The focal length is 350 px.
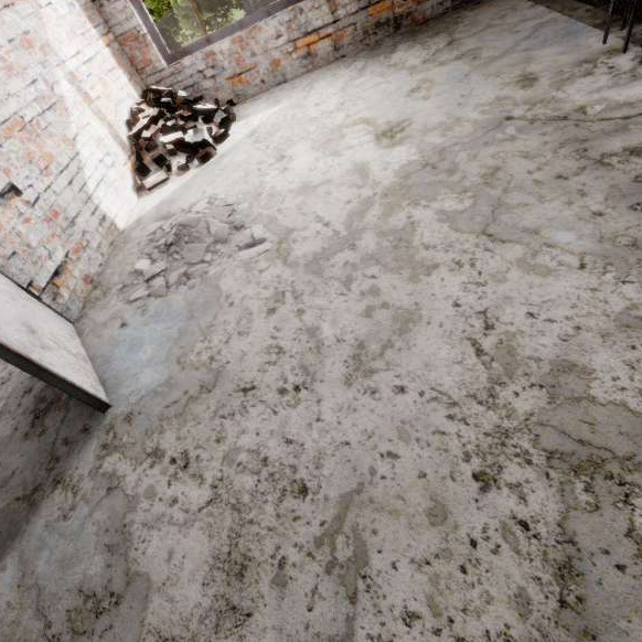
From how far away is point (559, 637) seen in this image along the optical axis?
0.97 m

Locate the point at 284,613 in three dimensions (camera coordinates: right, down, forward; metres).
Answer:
(-0.13, 1.02, 1.21)

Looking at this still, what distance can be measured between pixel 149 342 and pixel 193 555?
1425mm

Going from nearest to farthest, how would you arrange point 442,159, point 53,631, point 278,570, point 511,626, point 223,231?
point 511,626
point 278,570
point 53,631
point 442,159
point 223,231

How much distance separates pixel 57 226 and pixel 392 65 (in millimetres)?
3837

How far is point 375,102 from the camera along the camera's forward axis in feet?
11.8

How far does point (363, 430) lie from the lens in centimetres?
153

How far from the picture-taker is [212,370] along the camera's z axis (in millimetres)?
2051

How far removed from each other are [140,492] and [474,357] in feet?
5.60

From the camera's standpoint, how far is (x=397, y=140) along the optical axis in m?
2.98

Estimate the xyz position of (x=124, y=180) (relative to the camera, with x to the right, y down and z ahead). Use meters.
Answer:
(-2.21, -1.57, 3.99)

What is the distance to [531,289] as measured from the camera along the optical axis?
5.53 feet

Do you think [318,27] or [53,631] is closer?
[53,631]

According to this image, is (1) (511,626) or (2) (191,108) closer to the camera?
(1) (511,626)

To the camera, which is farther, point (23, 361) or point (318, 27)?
point (318, 27)

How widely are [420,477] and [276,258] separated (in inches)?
67.7

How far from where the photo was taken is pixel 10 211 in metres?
2.65

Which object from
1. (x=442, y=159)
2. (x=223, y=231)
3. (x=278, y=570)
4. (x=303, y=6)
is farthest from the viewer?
(x=303, y=6)

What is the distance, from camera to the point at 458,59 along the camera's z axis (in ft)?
11.7

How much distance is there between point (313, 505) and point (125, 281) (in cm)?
255

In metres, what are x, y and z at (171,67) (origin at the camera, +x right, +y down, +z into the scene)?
(-2.00, -3.39, 4.80)

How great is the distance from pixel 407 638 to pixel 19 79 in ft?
15.0

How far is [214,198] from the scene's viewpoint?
346 cm
